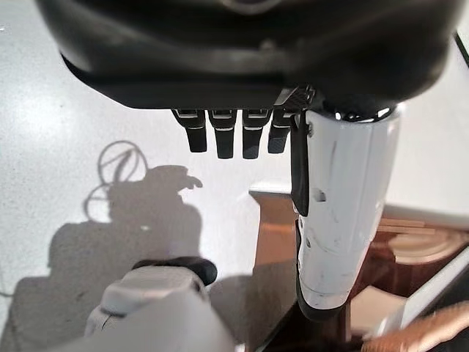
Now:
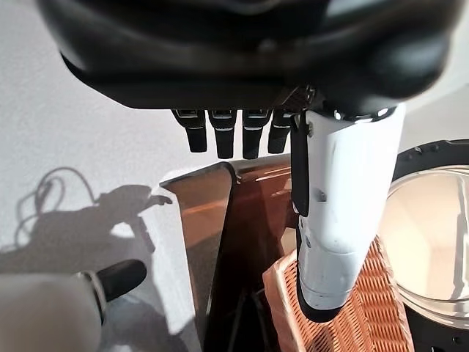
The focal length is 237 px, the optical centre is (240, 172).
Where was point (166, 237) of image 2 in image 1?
[242, 242]
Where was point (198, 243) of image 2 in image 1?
[268, 258]
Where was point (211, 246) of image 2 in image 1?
[279, 267]
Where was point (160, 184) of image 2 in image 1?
[251, 189]
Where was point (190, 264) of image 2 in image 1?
[256, 277]
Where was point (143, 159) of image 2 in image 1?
[243, 161]
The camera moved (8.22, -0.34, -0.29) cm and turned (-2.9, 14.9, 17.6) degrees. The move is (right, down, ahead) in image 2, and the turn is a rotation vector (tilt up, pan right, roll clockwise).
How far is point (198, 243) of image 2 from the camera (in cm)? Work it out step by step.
Same point in image 1: (268, 258)
Lens distortion: small
Corrected for the turn = (268, 258) rotated by (2.9, -14.9, -17.6) degrees = (229, 241)
Parallax in x = 229 - 198 = 31 px
Pixels from centre = 229 - 240 = -11 px
Depth = (focal length * move right - pixels from centre * move ahead) / parallax = (237 * 8.22 - (-11) * (-0.29)) / 31 = (1948.14 - 3.19) / 31 = 1944.95 / 31 = 62.7 cm
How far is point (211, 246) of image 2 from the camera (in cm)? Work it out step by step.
Same point in image 1: (279, 267)
Lens distortion: small
Corrected for the turn = (279, 267) rotated by (2.9, -14.9, -17.6) degrees = (242, 245)
Parallax in x = 242 - 211 = 31 px
Pixels from centre = 242 - 240 = 2 px
Depth = (focal length * move right - pixels from centre * move ahead) / parallax = (237 * 8.22 - 2 * (-0.29)) / 31 = (1948.14 - (-0.58)) / 31 = 1948.72 / 31 = 62.9 cm
